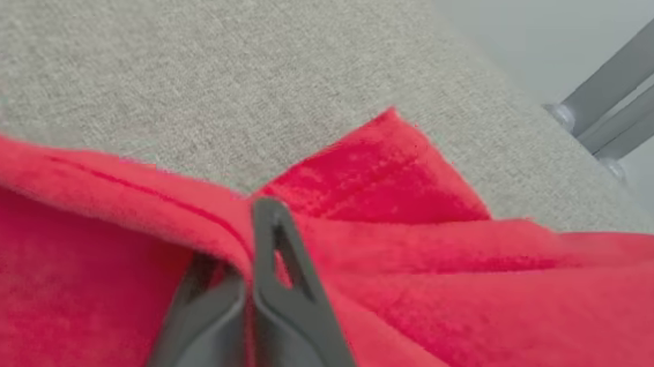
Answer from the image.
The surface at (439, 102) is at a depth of 10 inches.
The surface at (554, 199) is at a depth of 10 inches.
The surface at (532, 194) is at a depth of 10 inches.
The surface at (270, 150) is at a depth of 7 inches.
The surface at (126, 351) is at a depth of 4 inches.
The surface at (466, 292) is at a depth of 6 inches.
